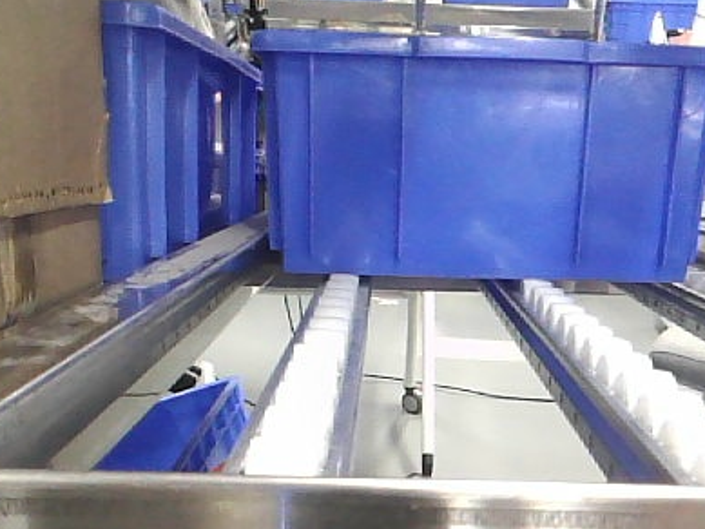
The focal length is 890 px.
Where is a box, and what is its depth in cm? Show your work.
Position in the image: (430, 154)
Opposite edges: (487, 277), (496, 38)
Span in the image = √((496 − 487)² + (277 − 38)²) = 239 px
Real span ≈ 17.8 cm
Depth = focal length × real span / span in the image = 890 × 17.8 / 239 = 66.3 cm
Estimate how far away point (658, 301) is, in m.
0.737
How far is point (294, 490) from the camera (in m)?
0.206
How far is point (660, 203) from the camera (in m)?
0.699
